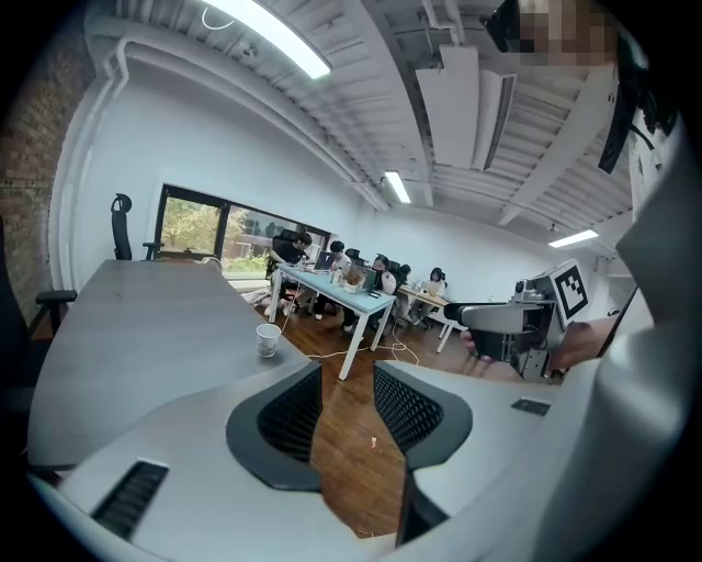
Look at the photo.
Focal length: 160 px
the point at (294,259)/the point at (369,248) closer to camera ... The point at (294,259).
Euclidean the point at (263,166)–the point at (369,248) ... 11 ft.
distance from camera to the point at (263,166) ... 7 ft.
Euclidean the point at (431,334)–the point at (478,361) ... 3 ft.
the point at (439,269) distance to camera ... 10 ft.
